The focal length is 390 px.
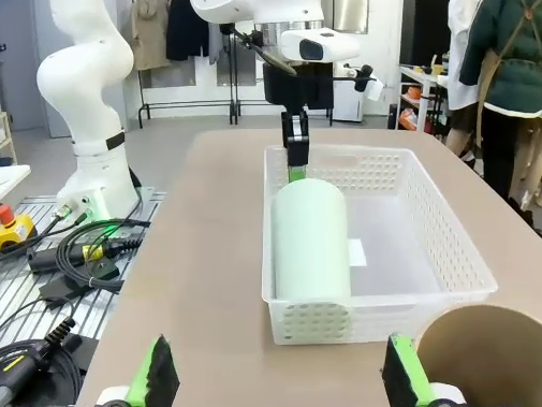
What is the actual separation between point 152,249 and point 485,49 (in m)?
1.77

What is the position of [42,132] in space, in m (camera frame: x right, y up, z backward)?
(-2.651, 0.863, -3.967)

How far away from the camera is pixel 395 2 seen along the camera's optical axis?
11.762ft

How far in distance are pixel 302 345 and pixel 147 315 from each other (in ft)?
0.54

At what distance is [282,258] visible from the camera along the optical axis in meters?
0.36

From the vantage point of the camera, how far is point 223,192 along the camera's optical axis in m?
0.63

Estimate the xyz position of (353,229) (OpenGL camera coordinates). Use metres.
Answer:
(0.114, -0.035, -0.530)

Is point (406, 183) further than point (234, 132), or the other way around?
point (234, 132)

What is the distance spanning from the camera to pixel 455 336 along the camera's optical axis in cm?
17.9

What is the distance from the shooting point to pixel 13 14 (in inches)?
130.55

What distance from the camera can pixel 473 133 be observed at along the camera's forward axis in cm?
210.3

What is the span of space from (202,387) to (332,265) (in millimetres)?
156

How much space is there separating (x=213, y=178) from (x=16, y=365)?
1.440 ft

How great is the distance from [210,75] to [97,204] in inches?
130.19

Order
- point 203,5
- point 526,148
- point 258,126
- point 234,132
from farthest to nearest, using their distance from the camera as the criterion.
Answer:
point 258,126 > point 526,148 > point 234,132 > point 203,5

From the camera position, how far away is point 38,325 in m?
0.54

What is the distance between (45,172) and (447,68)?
3325 millimetres

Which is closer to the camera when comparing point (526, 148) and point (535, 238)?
point (535, 238)

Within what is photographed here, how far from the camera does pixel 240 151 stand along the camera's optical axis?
0.79 meters

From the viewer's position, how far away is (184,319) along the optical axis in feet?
1.25

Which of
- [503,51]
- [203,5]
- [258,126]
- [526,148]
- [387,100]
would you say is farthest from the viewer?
[387,100]

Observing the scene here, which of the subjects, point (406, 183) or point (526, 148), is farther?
point (526, 148)

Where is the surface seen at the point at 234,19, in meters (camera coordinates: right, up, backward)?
(-0.046, 0.233, -0.457)
